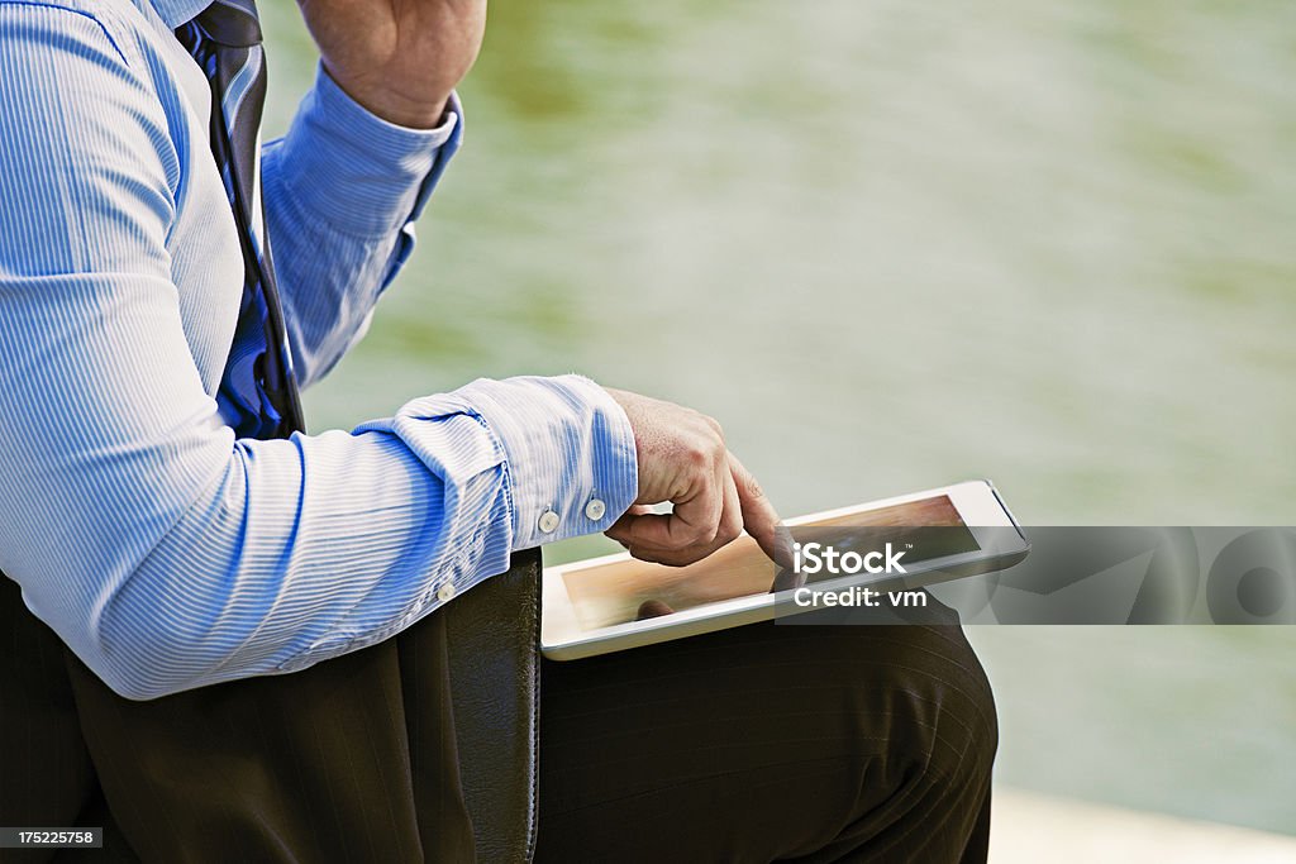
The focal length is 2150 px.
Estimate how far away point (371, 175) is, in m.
1.22
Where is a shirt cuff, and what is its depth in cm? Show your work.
Pixel: (557, 454)
Edge pixels: (510, 380), (606, 528)
Size in pixels = sqrt((606 - 510)^2 + (528 - 380)^2) = 176 px
True size ≈ 7.8 cm
Depth = focal length * true size / size in pixels = 2150 * 7.8 / 176 = 95.3 cm
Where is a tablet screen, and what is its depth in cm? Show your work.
Pixel: (749, 564)
Edge pixels: (575, 604), (963, 523)
Size in pixels = sqrt((963 - 575)^2 + (604 - 523)^2) = 396 px
True size ≈ 20.0 cm
Depth = focal length * true size / size in pixels = 2150 * 20.0 / 396 = 108.6 cm
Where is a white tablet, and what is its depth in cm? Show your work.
Pixel: (751, 578)
Edge pixels: (541, 625), (1011, 520)
Size in pixels = sqrt((1011 - 541)^2 + (625 - 520)^2) = 482 px
True size ≈ 24.1 cm
Depth = focal length * true size / size in pixels = 2150 * 24.1 / 482 = 107.5 cm
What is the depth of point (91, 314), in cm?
86.0
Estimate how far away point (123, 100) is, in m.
0.90
